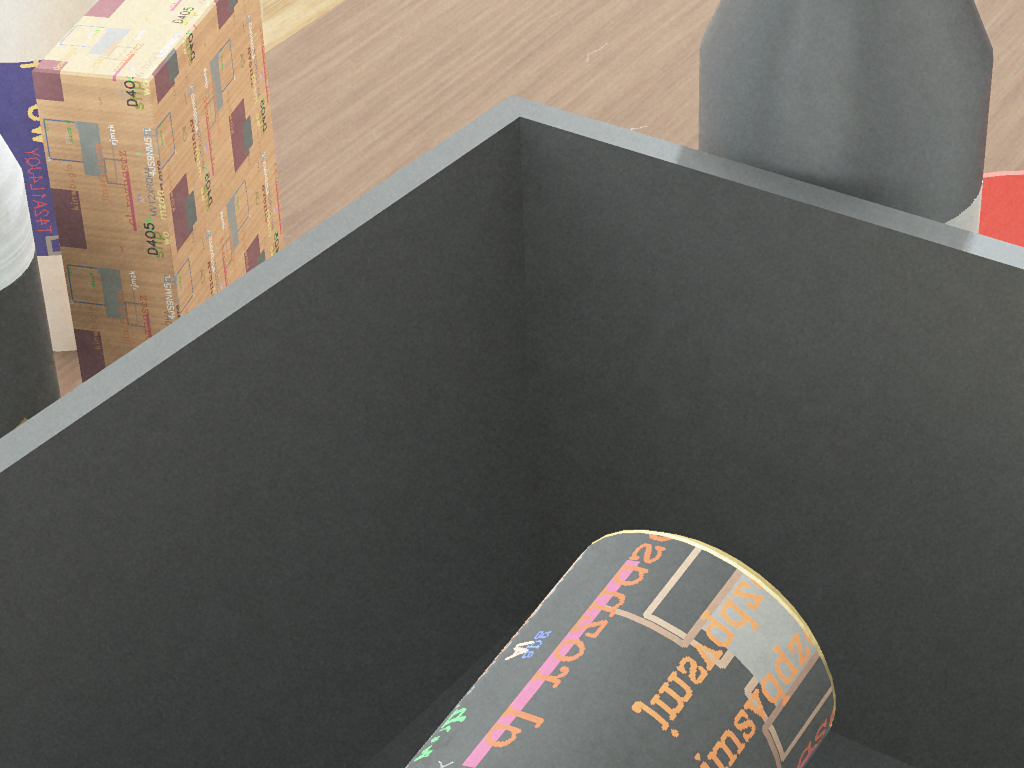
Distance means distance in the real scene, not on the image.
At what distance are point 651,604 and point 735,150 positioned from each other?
0.164 meters

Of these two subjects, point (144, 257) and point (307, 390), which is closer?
point (307, 390)

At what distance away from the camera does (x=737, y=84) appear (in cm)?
60.0

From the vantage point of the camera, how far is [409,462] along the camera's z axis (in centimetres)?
63.6

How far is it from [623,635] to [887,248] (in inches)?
5.70

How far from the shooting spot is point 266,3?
2.663 m

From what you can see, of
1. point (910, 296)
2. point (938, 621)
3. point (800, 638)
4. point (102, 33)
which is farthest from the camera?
point (102, 33)

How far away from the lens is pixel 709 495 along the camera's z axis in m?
0.654

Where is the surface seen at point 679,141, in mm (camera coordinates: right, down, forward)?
(68, -99, 970)

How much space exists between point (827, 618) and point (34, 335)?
242mm

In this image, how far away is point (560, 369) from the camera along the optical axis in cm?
66.5

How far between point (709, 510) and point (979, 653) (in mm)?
84

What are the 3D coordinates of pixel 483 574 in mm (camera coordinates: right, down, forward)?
(-8, 55, 688)

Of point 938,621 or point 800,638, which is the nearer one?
point 800,638

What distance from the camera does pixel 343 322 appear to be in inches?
23.22

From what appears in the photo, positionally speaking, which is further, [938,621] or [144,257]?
[144,257]

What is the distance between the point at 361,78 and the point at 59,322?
232mm

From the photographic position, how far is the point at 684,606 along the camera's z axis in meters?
0.486

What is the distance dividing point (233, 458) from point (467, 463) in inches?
4.20

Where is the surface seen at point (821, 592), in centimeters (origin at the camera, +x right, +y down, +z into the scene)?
(8.4, 5.7, 64.7)

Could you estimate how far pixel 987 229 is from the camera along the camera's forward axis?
2.812ft

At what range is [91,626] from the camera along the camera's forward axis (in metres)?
0.544

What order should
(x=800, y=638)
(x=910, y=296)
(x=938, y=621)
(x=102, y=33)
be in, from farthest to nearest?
(x=102, y=33) → (x=938, y=621) → (x=910, y=296) → (x=800, y=638)
